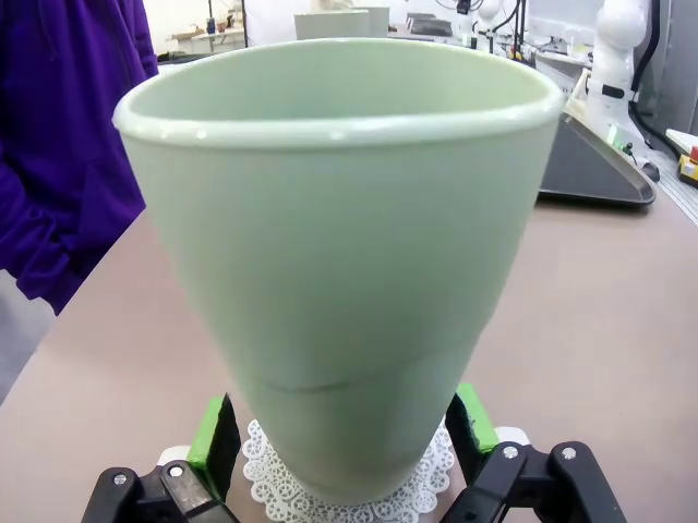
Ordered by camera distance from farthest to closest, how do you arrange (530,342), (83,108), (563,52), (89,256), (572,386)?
(563,52), (89,256), (83,108), (530,342), (572,386)

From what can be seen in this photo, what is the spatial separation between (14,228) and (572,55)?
2.890 m

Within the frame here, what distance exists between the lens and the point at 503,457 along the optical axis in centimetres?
9.3

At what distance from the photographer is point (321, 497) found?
13.7 centimetres

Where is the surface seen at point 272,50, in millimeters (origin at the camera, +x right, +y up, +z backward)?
(-22, 68, -108)

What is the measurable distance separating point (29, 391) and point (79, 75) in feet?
1.461

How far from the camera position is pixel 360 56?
113 mm

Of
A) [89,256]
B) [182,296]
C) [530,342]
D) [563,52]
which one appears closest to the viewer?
[530,342]

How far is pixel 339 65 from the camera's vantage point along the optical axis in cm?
11.5

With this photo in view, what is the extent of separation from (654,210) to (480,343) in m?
0.304

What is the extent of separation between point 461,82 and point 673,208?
41.2 centimetres

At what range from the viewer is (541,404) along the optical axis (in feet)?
0.563

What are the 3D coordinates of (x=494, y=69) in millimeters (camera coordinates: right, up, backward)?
(39, 52, -88)

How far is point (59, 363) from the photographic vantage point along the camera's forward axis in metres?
0.190

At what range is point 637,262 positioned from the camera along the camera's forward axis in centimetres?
25.9

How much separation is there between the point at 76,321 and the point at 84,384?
57mm

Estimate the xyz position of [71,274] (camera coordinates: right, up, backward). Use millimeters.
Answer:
(-384, -6, -467)

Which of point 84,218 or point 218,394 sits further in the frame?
point 84,218

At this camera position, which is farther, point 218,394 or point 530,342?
point 530,342

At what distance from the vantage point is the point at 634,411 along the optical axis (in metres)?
0.160

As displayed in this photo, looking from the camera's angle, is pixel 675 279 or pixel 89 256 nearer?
pixel 675 279

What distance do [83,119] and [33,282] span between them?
0.234m

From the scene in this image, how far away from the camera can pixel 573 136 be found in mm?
497
